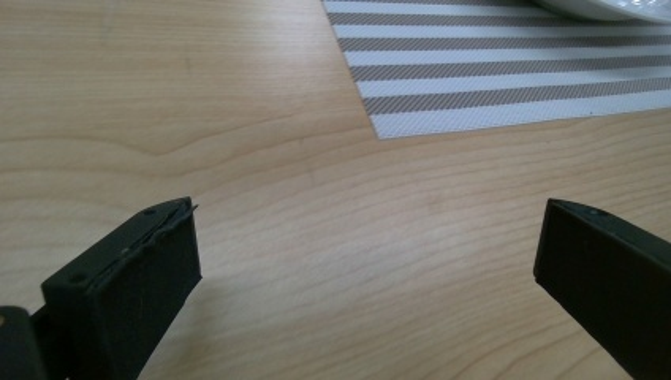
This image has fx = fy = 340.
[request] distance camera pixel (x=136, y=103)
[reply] 14.1 centimeters
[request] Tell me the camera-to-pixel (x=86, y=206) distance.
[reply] 11.7 centimeters
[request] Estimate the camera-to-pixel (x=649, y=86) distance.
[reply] 23.8 centimeters
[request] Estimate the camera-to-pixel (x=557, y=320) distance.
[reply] 13.5 centimeters
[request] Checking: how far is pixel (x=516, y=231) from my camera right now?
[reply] 15.2 centimeters
